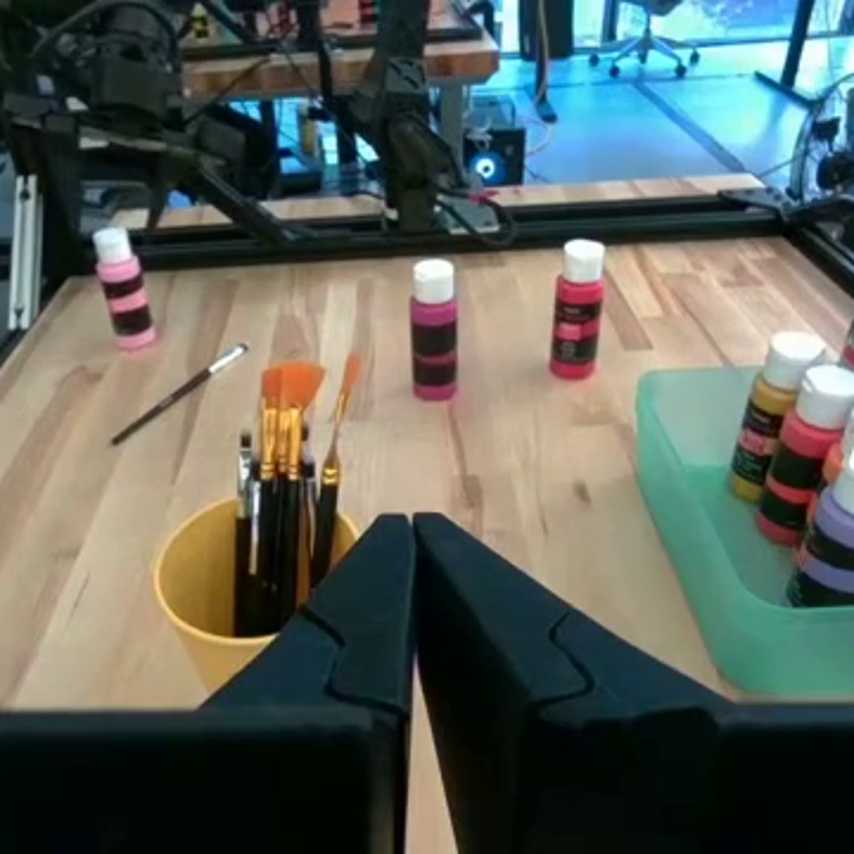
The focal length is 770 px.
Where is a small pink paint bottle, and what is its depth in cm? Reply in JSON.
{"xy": [122, 276], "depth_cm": 62.5}
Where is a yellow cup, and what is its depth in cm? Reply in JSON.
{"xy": [195, 561], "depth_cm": 32.2}
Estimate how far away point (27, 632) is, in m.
0.41
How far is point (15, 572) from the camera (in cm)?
44.8
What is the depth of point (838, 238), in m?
0.72
